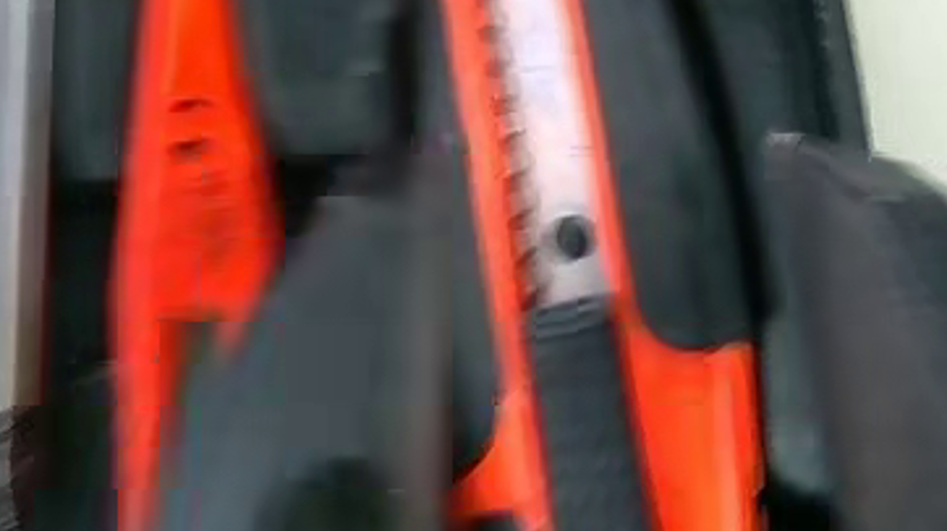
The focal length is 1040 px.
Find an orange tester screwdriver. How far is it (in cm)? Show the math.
Location: (197, 255)
Opposite edges: (126, 174), (272, 188)
Apparent size = √((272 - 126)² + (188 - 174)²) = 147 px
Real size ≈ 1.6 cm
Depth = focal length · real size / apparent size = 1040 · 1.6 / 147 = 11.3 cm
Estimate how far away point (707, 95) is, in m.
0.127
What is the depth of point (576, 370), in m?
0.116
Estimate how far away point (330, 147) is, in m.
0.126
